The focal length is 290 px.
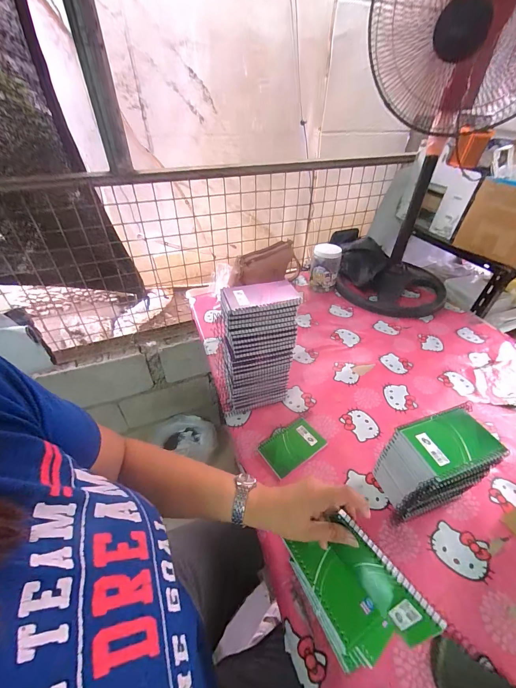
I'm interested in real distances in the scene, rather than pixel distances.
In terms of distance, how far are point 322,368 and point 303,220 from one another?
0.628 m

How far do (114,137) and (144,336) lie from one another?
2.141 feet

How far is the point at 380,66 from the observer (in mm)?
724

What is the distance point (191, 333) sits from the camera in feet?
3.934

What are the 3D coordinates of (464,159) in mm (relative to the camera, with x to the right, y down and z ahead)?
(669, -595, 925)

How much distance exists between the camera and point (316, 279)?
1064 mm

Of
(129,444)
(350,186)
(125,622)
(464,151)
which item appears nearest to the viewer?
(125,622)

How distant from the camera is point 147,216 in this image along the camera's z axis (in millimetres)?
884

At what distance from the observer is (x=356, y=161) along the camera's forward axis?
1046 mm

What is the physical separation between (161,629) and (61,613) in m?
0.081

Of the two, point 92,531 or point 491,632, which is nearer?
point 92,531

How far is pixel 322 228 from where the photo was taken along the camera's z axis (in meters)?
1.156

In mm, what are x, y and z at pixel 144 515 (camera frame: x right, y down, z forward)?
(-109, 165, 276)

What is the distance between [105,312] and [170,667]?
99.8 cm

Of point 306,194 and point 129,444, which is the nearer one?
point 129,444

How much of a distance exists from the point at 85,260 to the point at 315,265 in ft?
2.472

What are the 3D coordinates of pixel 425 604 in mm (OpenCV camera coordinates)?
(168, 262, 287)

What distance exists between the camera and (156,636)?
8.42 inches

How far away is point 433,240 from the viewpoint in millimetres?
1102

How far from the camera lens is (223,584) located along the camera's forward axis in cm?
55.1

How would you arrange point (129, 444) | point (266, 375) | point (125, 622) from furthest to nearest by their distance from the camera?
point (266, 375), point (129, 444), point (125, 622)

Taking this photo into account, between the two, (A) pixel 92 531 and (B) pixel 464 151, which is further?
(B) pixel 464 151

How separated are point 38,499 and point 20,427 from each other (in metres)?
0.055
